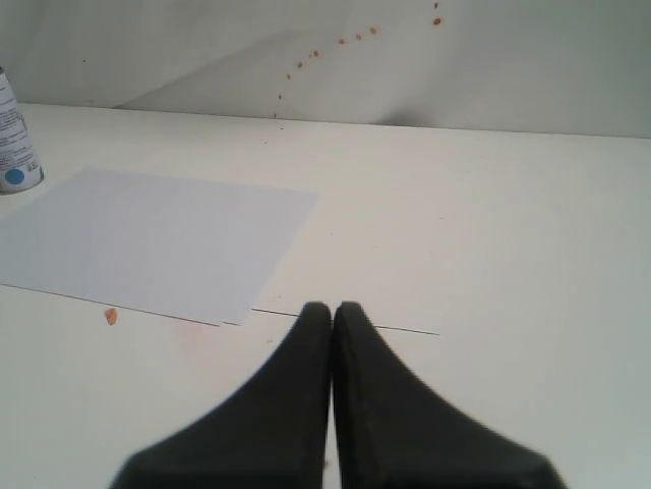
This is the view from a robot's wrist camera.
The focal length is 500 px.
Q1. remaining fingertip advance to the paper at pixel (x=190, y=250)?
A1. roughly 334 mm

Q2. how far is the paper at pixel (x=190, y=250) off the gripper centerline, left or right?
A2. 123 mm left

